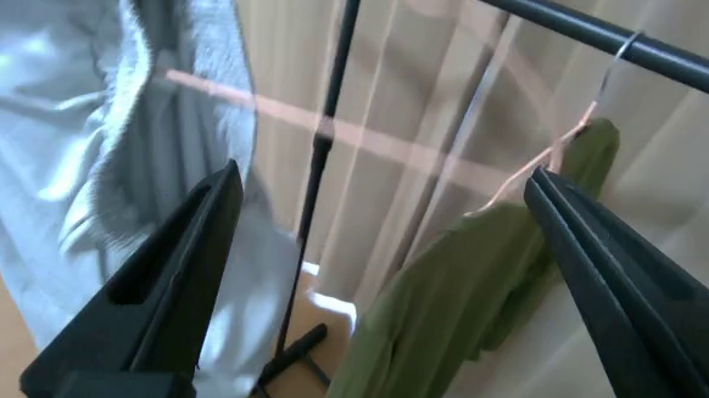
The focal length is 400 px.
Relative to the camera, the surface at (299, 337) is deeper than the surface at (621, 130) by 60 cm.
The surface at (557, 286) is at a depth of 67 cm.
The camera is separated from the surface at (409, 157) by 76 cm.
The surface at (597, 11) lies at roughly 47 cm from the camera.
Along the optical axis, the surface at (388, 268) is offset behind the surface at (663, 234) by 42 cm.
